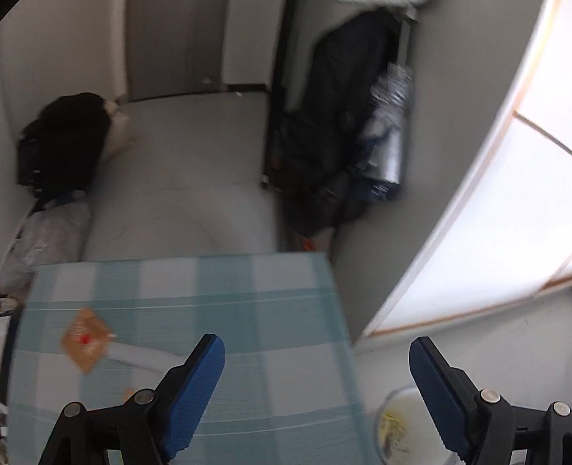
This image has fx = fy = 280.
What's the depth to the point at (505, 332)? Answer: 78.0 cm
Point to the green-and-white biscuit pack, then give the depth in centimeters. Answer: I can't see the green-and-white biscuit pack here.
Give the range difference of the point at (182, 123) relative to the point at (178, 169). Answer: 37.3 cm
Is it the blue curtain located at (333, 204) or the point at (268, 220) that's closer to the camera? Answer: I can't answer that: there isn't a blue curtain in the photo.
Locate a blue checked cloth with one point. Answer: (270, 304)
